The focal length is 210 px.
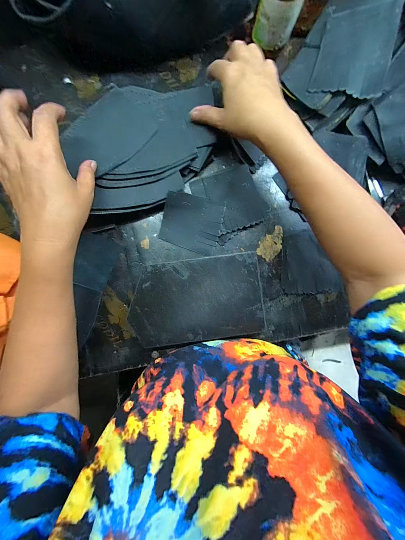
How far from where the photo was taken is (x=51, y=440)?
0.211 m

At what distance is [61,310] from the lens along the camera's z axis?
244mm

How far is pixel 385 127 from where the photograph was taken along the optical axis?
29.0 cm

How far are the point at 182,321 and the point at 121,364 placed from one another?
13.2 centimetres

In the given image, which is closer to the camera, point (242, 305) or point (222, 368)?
point (222, 368)

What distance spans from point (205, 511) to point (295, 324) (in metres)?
0.269

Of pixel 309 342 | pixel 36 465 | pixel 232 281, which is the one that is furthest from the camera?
pixel 309 342

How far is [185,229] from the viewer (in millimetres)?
341

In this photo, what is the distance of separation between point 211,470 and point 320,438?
91mm

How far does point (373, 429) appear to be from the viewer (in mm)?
169

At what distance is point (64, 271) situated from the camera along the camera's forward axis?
237 millimetres

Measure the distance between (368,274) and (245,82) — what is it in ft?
0.856

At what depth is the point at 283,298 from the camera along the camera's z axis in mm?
350

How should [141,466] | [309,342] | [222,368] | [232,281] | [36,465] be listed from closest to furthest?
[141,466]
[36,465]
[222,368]
[232,281]
[309,342]

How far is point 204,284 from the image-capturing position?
328mm

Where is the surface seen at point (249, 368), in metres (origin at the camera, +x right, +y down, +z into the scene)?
(0.054, 0.114, 0.240)

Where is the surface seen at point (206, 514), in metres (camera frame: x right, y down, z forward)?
(0.003, 0.170, 0.144)

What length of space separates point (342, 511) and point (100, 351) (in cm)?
33.8

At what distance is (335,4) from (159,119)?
0.905 feet

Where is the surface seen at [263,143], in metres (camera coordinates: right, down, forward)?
(0.074, -0.152, 0.249)

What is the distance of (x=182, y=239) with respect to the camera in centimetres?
34.4

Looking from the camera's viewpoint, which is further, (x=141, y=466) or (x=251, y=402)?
(x=251, y=402)
